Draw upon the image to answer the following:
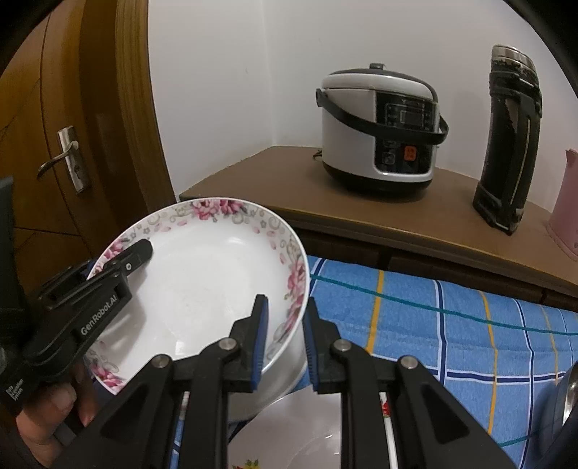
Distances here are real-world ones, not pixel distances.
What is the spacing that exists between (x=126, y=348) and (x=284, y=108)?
0.69m

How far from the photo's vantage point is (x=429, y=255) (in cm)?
24.8

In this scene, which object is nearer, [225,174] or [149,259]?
[149,259]

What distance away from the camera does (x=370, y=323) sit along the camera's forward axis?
20.3 cm

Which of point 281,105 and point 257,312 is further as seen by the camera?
point 281,105

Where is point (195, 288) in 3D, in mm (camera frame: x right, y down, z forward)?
(-67, 32, 159)

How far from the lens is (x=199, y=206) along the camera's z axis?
0.19 metres

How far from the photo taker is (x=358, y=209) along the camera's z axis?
0.979ft

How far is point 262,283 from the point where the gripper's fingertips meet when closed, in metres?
0.03

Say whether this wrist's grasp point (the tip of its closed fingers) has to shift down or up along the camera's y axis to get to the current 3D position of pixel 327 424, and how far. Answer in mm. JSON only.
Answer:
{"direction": "down", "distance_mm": 98}

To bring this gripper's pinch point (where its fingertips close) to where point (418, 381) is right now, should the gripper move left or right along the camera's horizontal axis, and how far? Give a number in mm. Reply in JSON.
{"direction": "right", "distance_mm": 42}

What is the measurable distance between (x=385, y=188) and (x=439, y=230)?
0.343 feet

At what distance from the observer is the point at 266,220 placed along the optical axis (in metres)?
0.17

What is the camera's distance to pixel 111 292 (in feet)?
0.31

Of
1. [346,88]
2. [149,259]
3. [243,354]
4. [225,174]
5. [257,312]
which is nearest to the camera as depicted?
[243,354]

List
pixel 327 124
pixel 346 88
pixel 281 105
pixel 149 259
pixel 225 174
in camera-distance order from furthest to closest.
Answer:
pixel 281 105 → pixel 225 174 → pixel 327 124 → pixel 346 88 → pixel 149 259

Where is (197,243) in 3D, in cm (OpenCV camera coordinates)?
(-7.5, -0.3, 18.5)

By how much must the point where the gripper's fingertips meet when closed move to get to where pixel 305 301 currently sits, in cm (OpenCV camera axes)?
(1.1, -0.9, -1.9)

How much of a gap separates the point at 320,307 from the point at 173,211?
17.7 centimetres

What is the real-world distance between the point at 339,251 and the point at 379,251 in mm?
59

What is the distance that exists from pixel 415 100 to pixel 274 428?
15.44 inches

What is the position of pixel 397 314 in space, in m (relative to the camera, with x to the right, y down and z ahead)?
(0.124, 0.073, 0.206)

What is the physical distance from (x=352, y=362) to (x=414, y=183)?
12.46 inches

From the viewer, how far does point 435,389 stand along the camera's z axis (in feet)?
0.15

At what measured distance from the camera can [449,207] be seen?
0.987 ft

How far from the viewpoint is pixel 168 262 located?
174 millimetres

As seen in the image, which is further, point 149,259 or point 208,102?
point 208,102
